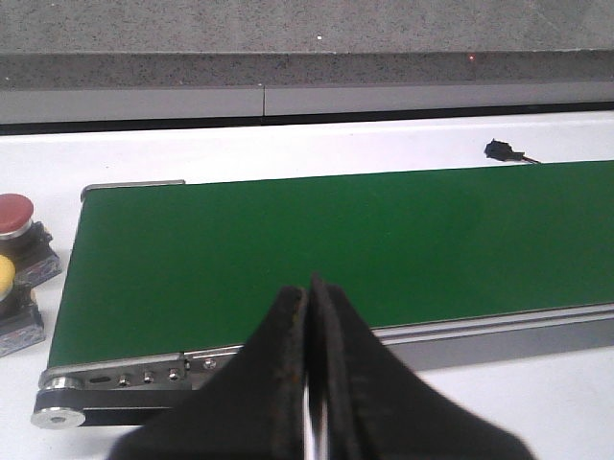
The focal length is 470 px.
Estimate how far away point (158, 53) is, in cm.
47.5
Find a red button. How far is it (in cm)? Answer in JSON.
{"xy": [15, 206], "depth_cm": 34.9}
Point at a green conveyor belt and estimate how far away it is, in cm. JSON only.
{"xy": [177, 268], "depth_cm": 32.9}
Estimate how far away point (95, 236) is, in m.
0.343
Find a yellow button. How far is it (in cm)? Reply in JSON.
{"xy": [7, 268], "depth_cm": 31.3}
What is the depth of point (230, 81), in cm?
51.2
